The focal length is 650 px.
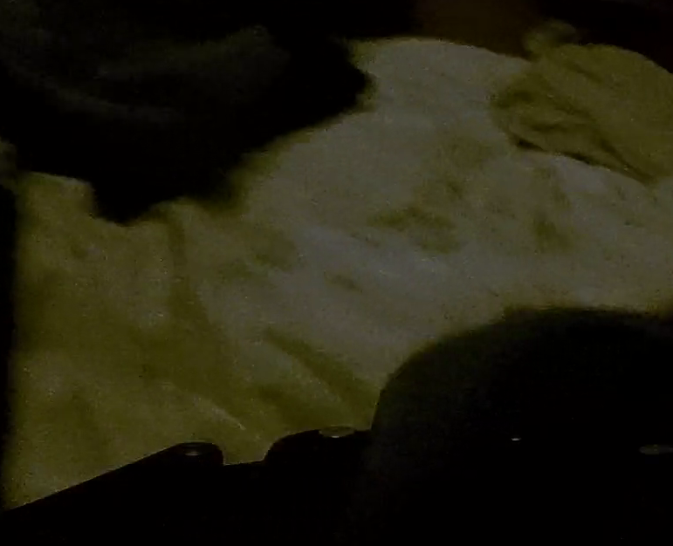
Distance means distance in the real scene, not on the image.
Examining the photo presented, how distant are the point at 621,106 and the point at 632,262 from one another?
12.53 inches

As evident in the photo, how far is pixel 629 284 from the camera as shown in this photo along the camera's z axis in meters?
0.486

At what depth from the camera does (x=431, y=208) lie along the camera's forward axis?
0.603 meters

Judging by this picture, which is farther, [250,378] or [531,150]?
[531,150]

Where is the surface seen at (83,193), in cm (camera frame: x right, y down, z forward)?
(-19.6, -5.9, 47.5)

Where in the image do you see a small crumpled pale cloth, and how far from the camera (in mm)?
(603, 109), 736 mm

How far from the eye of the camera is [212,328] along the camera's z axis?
1.347 feet

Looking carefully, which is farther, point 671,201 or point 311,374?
point 671,201

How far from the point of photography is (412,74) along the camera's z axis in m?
0.835

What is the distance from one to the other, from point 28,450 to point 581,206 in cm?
51.6

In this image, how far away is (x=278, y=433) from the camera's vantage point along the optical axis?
366 millimetres

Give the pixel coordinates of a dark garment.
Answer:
[613, 397]

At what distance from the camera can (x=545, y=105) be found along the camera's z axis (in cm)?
77.1

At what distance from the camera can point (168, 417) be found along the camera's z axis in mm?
375

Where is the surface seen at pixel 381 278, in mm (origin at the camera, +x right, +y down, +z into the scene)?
(31, 4, 452)

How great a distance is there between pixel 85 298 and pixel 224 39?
1.148ft

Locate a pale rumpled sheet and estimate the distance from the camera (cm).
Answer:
(394, 255), 48.8 cm

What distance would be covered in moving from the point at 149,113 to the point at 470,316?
0.314 metres

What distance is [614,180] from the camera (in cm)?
64.5
